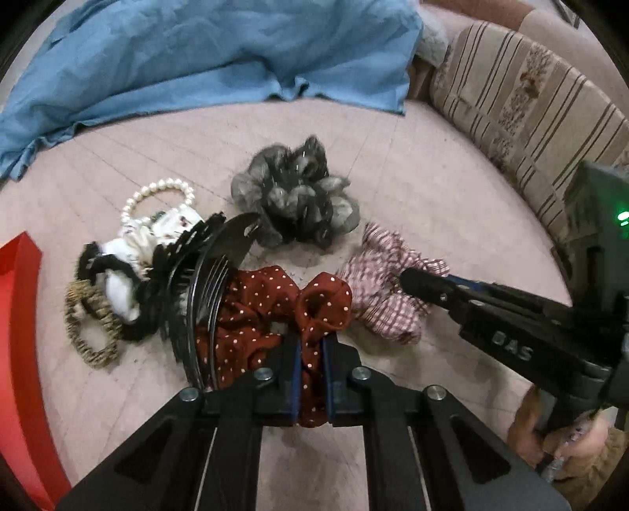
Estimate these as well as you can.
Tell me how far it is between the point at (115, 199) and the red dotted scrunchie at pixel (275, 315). 20.5 centimeters
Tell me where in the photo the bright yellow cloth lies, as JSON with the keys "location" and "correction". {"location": "top left", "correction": "The large cloth there is blue, not bright yellow."}
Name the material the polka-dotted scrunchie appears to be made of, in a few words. Woven fabric
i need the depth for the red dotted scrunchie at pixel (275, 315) 12.3 centimeters
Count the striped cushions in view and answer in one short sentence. There is one striped cushion.
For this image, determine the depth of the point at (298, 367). 8.4 centimeters
